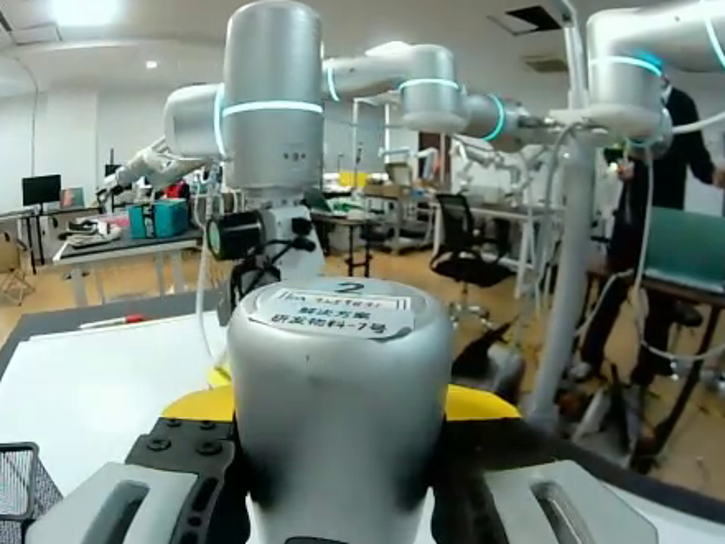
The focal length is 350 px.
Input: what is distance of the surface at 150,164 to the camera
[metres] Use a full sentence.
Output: The depth of the surface at 150,164 is 1.348 metres.
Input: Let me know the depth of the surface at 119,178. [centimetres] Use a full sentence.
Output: The distance between the lens and the surface at 119,178 is 133.7 centimetres.
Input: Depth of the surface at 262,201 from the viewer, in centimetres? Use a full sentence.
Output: The distance from the camera to the surface at 262,201 is 30.9 centimetres.
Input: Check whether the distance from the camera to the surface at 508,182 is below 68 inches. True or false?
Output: false
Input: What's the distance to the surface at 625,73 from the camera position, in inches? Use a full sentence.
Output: In this image, the depth of the surface at 625,73 is roughly 12.3 inches.
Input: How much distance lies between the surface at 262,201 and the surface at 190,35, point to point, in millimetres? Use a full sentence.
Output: The surface at 190,35 lies at a distance from the surface at 262,201 of about 3961 millimetres.
